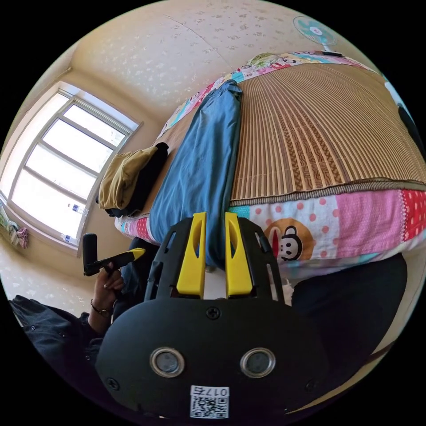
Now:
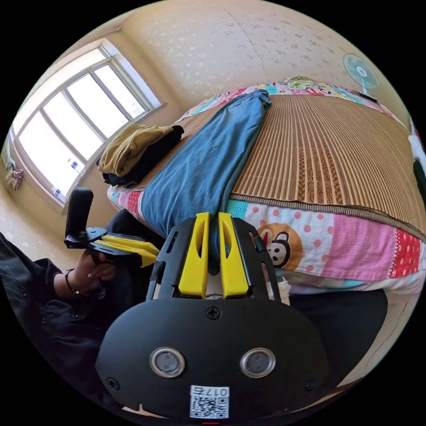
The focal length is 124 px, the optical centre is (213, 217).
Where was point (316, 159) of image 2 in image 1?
[304, 140]
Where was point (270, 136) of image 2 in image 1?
[251, 128]
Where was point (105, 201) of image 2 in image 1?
[116, 233]
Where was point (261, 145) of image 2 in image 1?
[246, 141]
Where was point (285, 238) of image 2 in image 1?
[293, 232]
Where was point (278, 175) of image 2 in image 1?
[271, 168]
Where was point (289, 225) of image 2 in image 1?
[294, 218]
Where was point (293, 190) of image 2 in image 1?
[289, 180]
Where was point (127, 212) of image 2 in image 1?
[139, 239]
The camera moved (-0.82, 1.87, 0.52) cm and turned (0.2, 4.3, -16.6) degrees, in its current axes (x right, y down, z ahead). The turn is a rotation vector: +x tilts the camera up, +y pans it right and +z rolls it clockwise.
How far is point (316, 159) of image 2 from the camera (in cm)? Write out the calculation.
Match in image 1: (304, 140)
Lens distortion: too large to triangulate
Depth by eye ≈ 15.4 cm
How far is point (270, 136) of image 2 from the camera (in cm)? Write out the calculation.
Match in image 1: (251, 128)
Lens distortion: too large to triangulate
Depth by eye ≈ 24.5 cm
